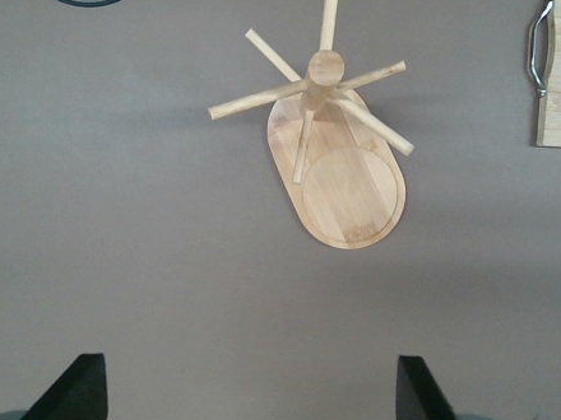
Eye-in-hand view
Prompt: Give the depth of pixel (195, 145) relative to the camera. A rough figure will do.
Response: That's 62 centimeters.

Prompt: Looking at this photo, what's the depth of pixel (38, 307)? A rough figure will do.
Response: Approximately 64 centimeters.

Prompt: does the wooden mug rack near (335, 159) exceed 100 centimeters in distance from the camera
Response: No.

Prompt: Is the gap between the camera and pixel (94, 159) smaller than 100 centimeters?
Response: Yes.

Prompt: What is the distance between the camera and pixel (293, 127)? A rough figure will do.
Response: Approximately 61 centimeters.

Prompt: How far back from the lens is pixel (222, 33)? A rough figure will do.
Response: Roughly 61 centimeters from the viewpoint.

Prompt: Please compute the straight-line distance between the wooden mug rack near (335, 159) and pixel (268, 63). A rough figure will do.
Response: Close to 15 centimeters.

